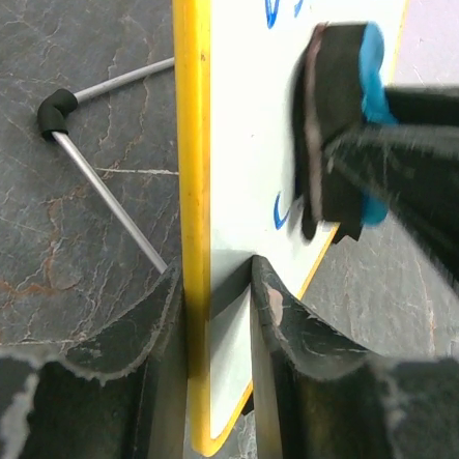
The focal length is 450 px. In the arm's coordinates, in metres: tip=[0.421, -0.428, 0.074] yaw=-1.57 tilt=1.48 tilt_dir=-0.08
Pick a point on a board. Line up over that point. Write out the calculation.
Board: at (250, 7)
Going straight down, the gripper lands at: (219, 267)
Error right in the picture ≈ -0.044 m (measured in the arm's xy plane; from this camera angle, the point appears right of the landing spot)
Error up in the picture ≈ 0.027 m
Picture right, in the arm's axes = (cos(yaw), sin(yaw)) = (cos(-1.57), sin(-1.57)) = (0.001, -1.000)
Picture up, in the arm's axes = (-sin(yaw), cos(yaw)) = (1.000, 0.001)
Move = error right × picture right + error up × picture up = -0.044 × (0.001, -1.000) + 0.027 × (1.000, 0.001) = (0.027, 0.044) m
Goal = tip + move = (0.421, -0.428) + (0.027, 0.044) = (0.448, -0.384) m
Distance to move = √(0.027² + 0.044²) = 0.052 m
Lined up to begin with (within 0.02 m)? 0.052 ≥ 0.02, so no
